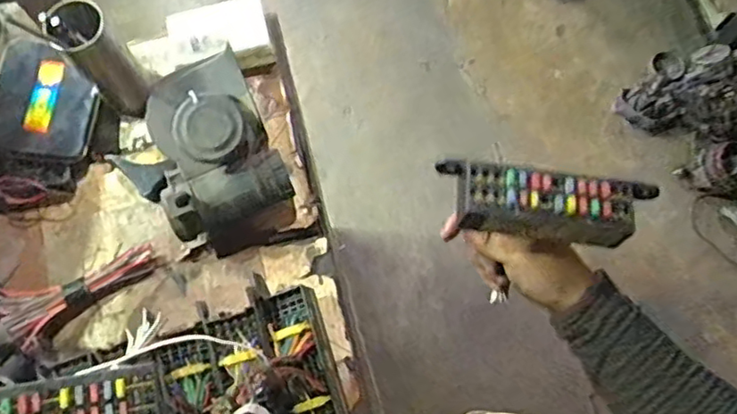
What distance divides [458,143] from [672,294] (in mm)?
591

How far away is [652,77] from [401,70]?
607 mm

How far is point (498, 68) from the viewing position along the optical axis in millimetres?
1530

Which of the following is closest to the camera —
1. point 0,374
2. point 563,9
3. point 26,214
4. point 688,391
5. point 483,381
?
point 688,391

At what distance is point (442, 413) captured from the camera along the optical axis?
1314 mm

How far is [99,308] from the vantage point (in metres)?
0.577

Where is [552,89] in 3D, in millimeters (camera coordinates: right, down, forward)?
(442, -281, 1487)

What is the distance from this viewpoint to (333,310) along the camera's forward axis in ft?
1.915

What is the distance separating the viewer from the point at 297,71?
1.579 metres

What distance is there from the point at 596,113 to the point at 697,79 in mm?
219

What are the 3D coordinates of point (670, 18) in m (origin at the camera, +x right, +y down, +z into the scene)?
(0.711, -0.444, 1.460)

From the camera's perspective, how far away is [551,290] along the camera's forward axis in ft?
1.527

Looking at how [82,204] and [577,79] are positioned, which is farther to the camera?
[577,79]

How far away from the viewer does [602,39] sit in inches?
62.74

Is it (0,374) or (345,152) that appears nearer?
(0,374)

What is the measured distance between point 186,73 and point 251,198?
5.23 inches

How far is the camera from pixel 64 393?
379 mm

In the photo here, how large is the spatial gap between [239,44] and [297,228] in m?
0.198

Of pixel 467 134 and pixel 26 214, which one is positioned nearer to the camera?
pixel 26 214

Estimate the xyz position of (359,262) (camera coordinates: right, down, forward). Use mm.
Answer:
(-21, 127, 1413)

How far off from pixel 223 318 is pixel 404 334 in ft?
2.862

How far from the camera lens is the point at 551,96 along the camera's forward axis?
149.1 cm

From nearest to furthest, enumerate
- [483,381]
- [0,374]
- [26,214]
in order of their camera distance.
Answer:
[0,374] < [26,214] < [483,381]
